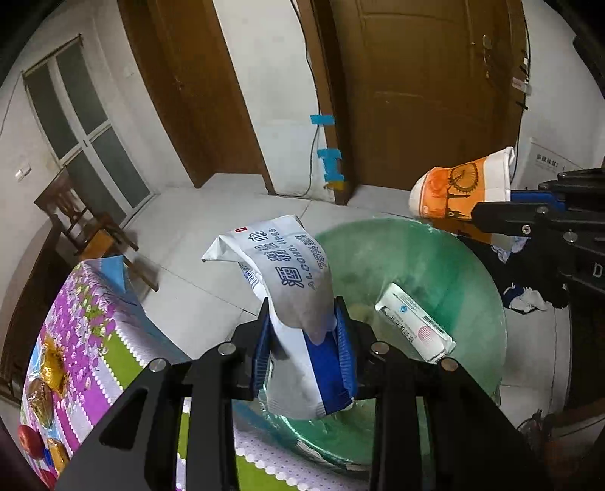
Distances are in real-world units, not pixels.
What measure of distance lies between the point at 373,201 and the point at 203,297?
3.738 feet

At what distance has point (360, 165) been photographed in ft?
4.516

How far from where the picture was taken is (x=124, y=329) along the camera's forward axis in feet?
0.711

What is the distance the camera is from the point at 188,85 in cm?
128.0

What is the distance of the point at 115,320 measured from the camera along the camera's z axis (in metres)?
0.227

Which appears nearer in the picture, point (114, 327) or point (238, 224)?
point (114, 327)

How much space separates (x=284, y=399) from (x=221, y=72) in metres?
1.712

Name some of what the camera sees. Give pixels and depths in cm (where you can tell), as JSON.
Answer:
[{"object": "purple flowered cloth", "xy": [94, 332]}, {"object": "small white box", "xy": [416, 324], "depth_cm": 28.7}, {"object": "green-lined bin", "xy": [446, 272], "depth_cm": 24.3}]

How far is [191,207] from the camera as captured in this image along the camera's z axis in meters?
1.749

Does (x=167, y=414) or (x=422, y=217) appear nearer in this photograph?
(x=167, y=414)

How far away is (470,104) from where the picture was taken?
770 millimetres

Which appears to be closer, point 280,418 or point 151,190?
point 280,418

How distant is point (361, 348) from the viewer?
80mm

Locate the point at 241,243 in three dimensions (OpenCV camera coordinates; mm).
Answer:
(-36, -4, 127)

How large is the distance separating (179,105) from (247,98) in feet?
2.898

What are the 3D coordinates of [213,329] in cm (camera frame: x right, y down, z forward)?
(-44.7, 38.4, 102.3)

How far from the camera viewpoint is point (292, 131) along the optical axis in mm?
1136

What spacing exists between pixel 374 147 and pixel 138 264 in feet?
6.055
